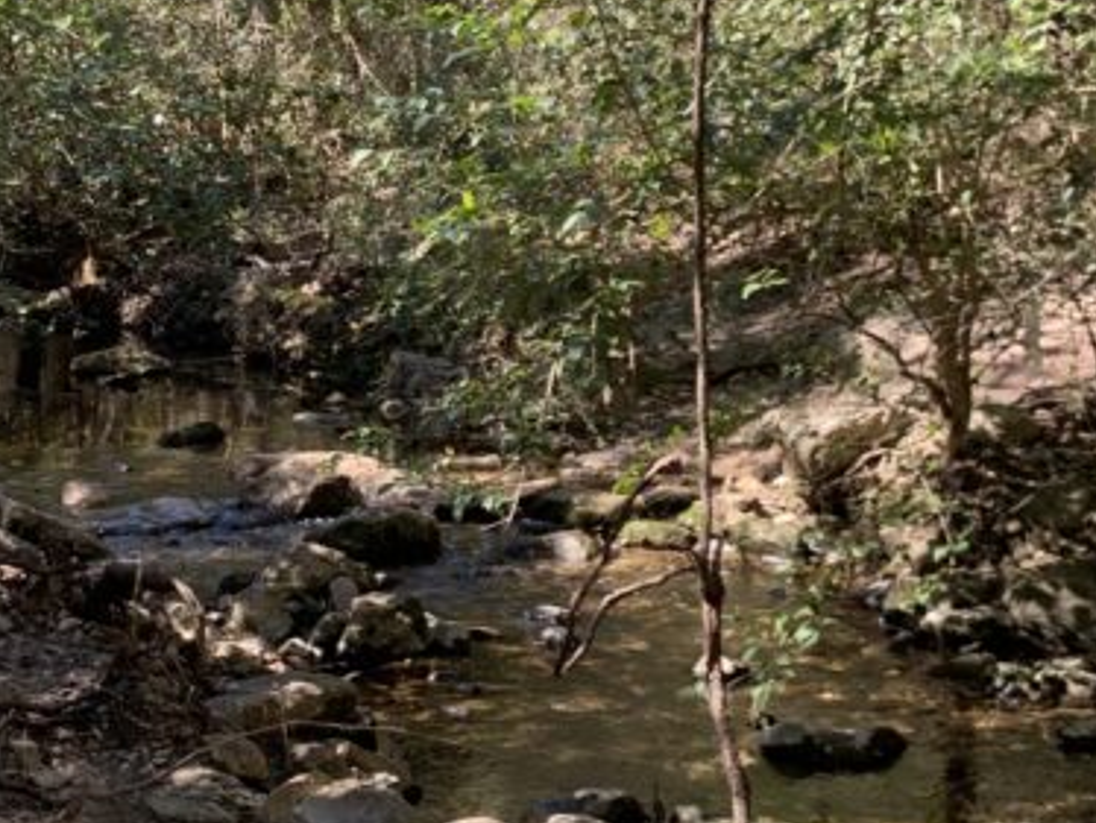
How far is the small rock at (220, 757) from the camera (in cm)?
751.2
